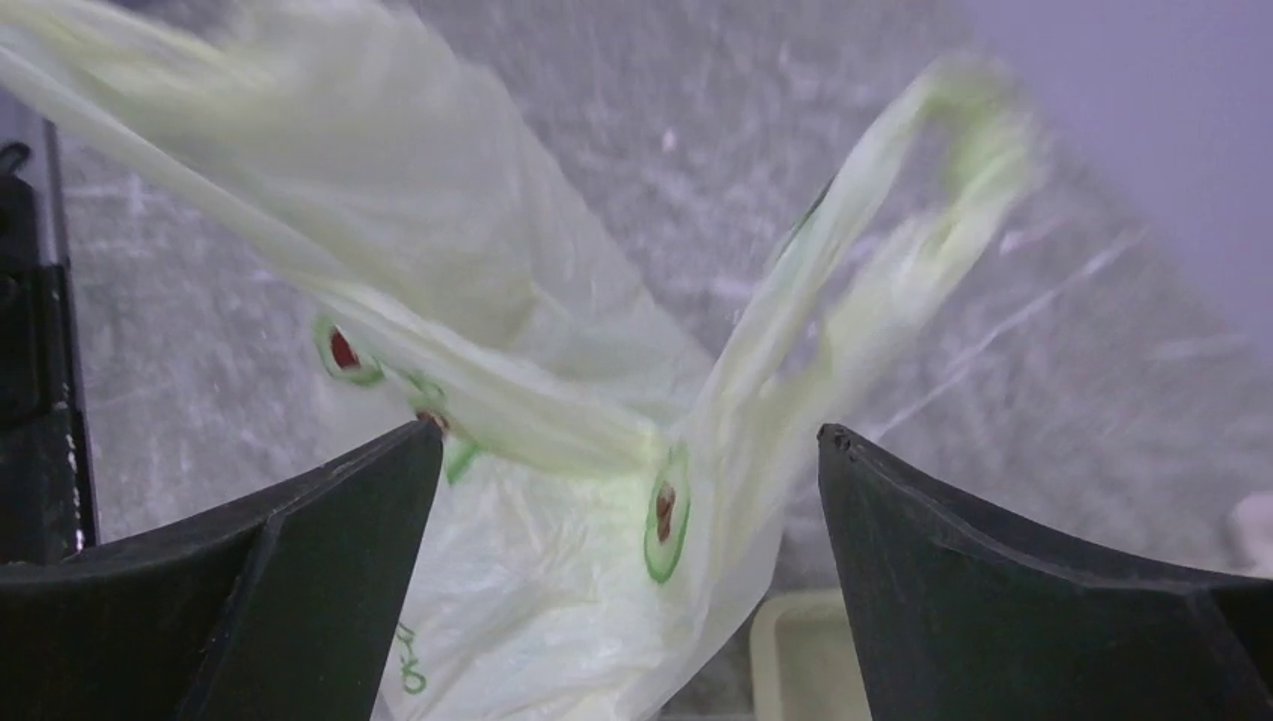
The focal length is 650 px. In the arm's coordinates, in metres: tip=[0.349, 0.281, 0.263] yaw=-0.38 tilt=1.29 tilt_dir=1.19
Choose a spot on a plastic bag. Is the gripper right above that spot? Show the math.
Plastic bag: pixel (338, 138)
Spot straight below the gripper: (638, 525)
Gap right in the image ≈ -0.088 m
Gap up in the image ≈ 0.096 m
Image right, in the arm's axes = (cos(yaw), sin(yaw)) = (cos(-0.38), sin(-0.38)) = (0.929, -0.371)
Image up, in the arm's axes = (-sin(yaw), cos(yaw)) = (0.371, 0.929)
Move = gap right × image right + gap up × image up = -0.088 × (0.929, -0.371) + 0.096 × (0.371, 0.929) = (-0.046, 0.122) m
Goal = tip + move = (0.349, 0.281) + (-0.046, 0.122) = (0.303, 0.403) m
Length of the move = √((-0.046)² + 0.122²) = 0.130 m
Lined up (within 0.02 m)? 0.130 ≥ 0.02, so no
